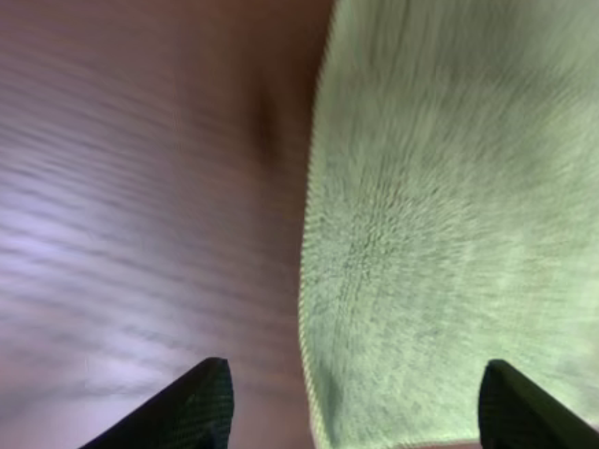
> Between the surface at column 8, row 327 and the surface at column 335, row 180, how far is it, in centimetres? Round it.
The segment joining the surface at column 335, row 180 and the surface at column 8, row 327 has a length of 11 cm.
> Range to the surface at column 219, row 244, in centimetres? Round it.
The estimated depth of the surface at column 219, row 244 from the camera is 15 cm.
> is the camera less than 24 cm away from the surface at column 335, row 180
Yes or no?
Yes
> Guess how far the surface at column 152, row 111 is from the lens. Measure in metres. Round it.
The range from the camera to the surface at column 152, row 111 is 0.14 m.
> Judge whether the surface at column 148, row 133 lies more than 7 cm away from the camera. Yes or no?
Yes
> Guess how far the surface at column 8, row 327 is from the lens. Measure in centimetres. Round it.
Seen from the camera, the surface at column 8, row 327 lies at a depth of 15 cm.
